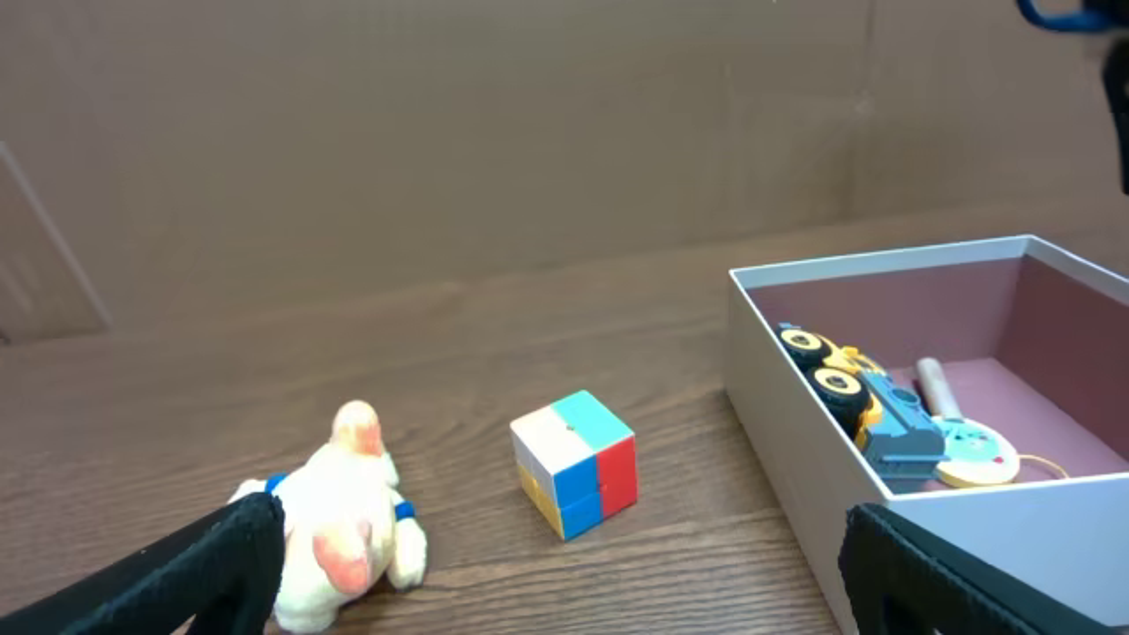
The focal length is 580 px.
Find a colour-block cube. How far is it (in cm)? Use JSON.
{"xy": [574, 441], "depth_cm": 29.1}
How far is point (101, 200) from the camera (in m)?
0.529
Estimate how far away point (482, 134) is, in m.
0.545
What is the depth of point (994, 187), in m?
0.638
